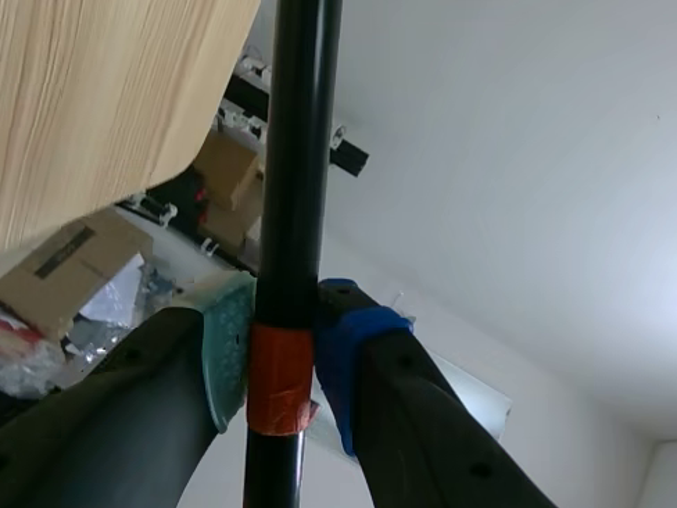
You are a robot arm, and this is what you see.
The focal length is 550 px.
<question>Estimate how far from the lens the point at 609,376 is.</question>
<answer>I'd say 2.20 metres.</answer>
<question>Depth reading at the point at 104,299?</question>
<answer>Its depth is about 1.78 metres.</answer>
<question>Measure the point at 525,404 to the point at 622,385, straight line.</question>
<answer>About 0.41 metres apart.</answer>
